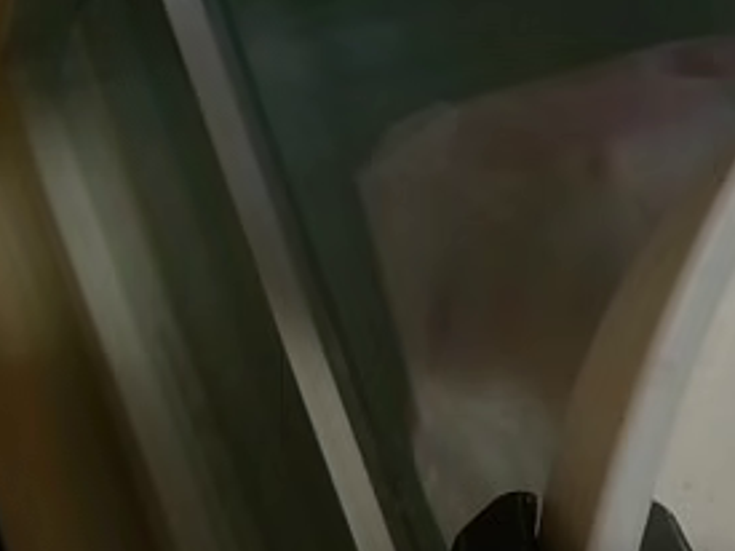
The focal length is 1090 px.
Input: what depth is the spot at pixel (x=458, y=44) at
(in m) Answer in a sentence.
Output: The depth at the spot at pixel (x=458, y=44) is 0.345 meters.
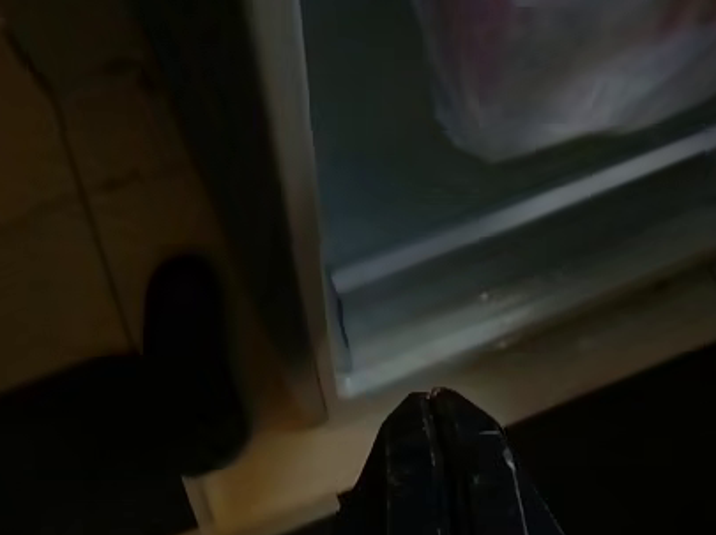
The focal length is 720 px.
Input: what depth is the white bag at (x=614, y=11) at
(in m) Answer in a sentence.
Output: The depth at the white bag at (x=614, y=11) is 0.348 meters.
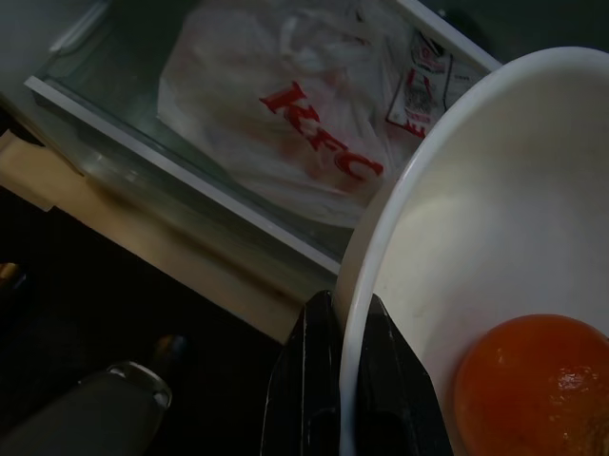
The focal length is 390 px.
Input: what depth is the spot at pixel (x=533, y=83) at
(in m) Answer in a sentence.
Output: The depth at the spot at pixel (x=533, y=83) is 0.087 meters.
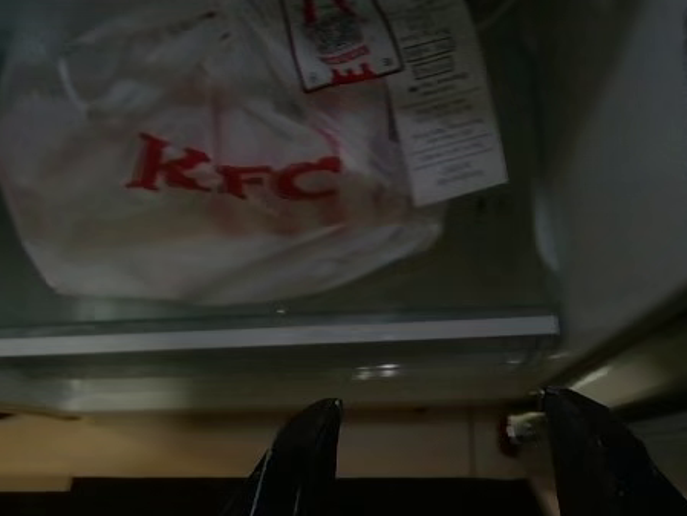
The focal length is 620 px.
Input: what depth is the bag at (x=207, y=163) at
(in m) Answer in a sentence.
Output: The depth at the bag at (x=207, y=163) is 0.291 meters.
